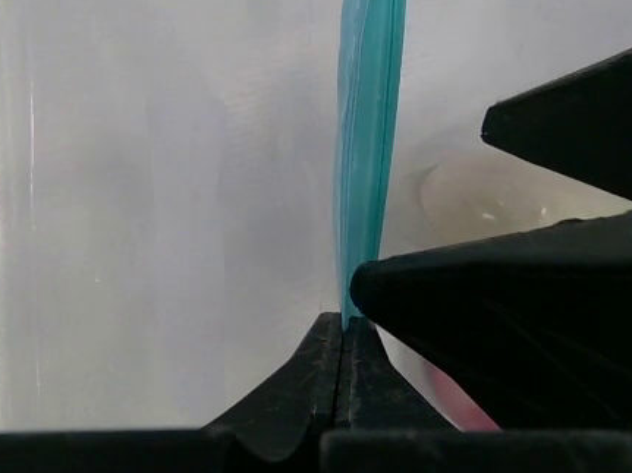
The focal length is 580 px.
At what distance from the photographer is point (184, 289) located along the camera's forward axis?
0.259 m

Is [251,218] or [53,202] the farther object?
[251,218]

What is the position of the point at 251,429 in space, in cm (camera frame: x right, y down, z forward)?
(-0.9, 2.6, 7.7)

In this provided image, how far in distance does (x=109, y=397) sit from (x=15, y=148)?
0.109 m

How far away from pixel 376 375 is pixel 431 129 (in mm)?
209

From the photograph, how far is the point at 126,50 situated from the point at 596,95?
7.21 inches

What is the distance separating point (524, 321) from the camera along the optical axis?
0.327 ft

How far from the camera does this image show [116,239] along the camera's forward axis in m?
0.250

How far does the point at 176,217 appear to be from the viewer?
0.839 ft

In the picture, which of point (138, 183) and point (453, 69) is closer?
point (138, 183)

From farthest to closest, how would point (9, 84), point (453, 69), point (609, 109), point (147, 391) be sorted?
point (453, 69) → point (147, 391) → point (9, 84) → point (609, 109)

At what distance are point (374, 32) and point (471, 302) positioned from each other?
6.8 cm

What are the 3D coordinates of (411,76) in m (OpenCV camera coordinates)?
(0.047, -0.078, 0.282)

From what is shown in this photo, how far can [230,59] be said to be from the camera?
258 millimetres

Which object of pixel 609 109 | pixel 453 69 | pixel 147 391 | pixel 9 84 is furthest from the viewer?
pixel 453 69

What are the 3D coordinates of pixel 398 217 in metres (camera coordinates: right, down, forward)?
(0.041, -0.009, 0.284)

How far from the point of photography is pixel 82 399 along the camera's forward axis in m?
0.250

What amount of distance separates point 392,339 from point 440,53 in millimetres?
145

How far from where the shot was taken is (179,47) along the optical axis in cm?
25.2

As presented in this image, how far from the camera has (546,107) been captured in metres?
0.173

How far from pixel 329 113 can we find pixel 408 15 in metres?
0.063

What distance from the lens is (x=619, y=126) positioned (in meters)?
0.164

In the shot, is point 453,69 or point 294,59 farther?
point 453,69
